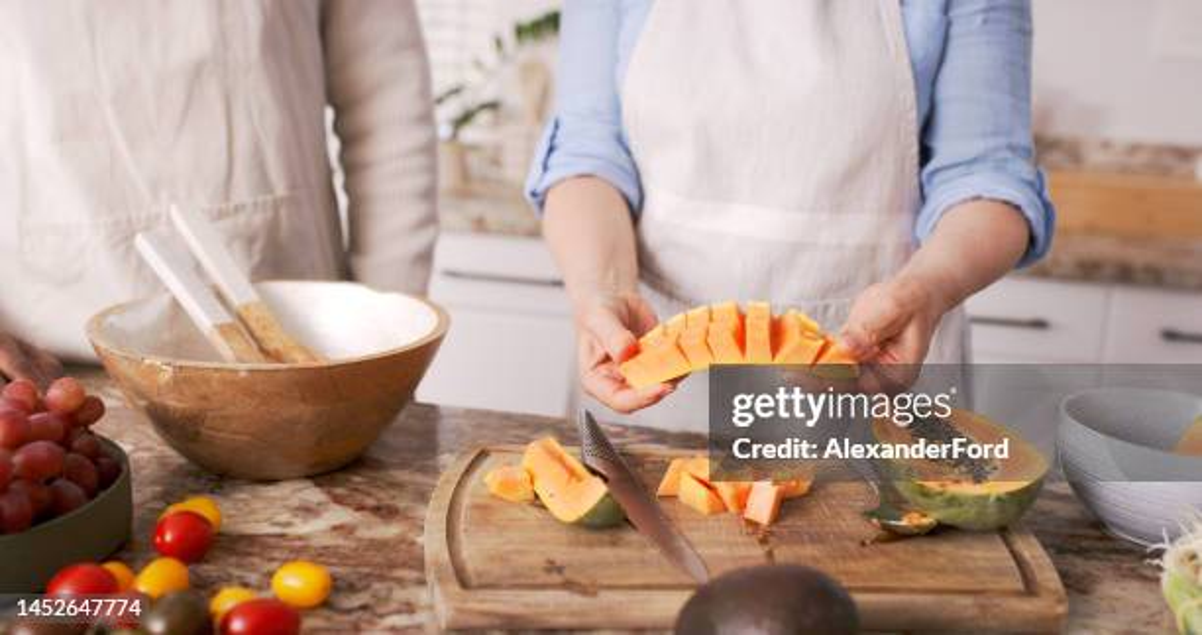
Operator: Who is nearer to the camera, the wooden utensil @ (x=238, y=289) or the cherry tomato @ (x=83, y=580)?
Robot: The cherry tomato.
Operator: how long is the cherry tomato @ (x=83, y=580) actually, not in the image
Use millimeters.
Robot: 43 mm.
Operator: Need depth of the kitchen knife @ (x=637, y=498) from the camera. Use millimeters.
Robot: 1196 mm.
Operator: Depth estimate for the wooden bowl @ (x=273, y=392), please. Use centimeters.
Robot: 119.6 cm.
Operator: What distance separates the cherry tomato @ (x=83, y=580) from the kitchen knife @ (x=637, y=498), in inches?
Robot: 14.9 in.
